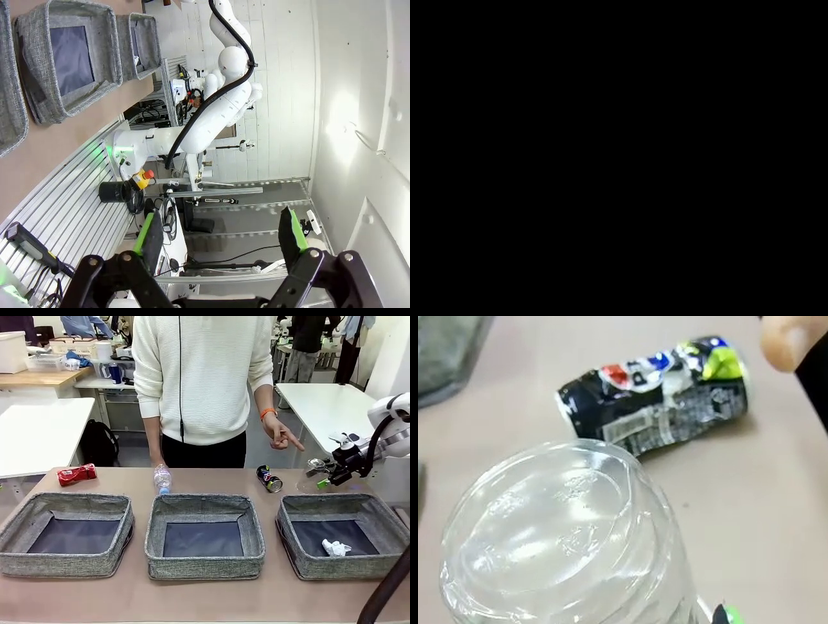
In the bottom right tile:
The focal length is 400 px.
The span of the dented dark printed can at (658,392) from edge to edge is 52 mm.
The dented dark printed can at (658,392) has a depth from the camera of 214 mm.
